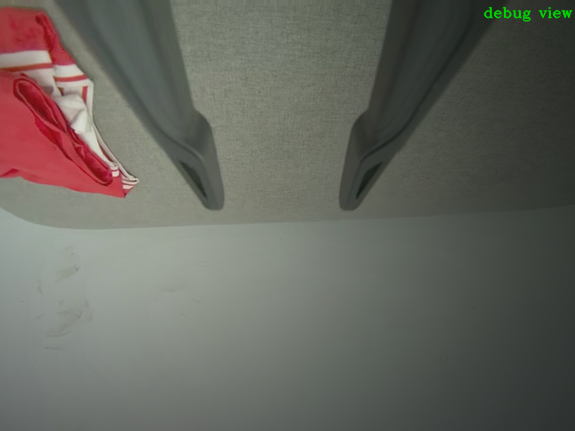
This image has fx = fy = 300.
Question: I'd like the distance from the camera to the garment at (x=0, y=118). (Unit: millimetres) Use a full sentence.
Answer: From the lens, the garment at (x=0, y=118) is about 198 millimeters away.

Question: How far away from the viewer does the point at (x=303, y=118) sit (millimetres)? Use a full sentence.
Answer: In this image, the depth of the point at (x=303, y=118) is roughly 276 millimeters.

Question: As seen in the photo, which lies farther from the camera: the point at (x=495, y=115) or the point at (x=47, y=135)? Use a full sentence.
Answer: When the point at (x=495, y=115) and the point at (x=47, y=135) are compared by camera distance, the farther is the point at (x=495, y=115).

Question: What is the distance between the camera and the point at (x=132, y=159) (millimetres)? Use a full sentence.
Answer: The point at (x=132, y=159) has a depth from the camera of 308 millimeters.

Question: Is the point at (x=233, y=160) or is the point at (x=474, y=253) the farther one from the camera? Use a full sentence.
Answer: Seen from the camera, of the point at (x=233, y=160) and the point at (x=474, y=253) the further one is the point at (x=474, y=253).

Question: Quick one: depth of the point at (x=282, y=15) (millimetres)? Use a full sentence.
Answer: The z-distance from the camera to the point at (x=282, y=15) is 198 millimeters.

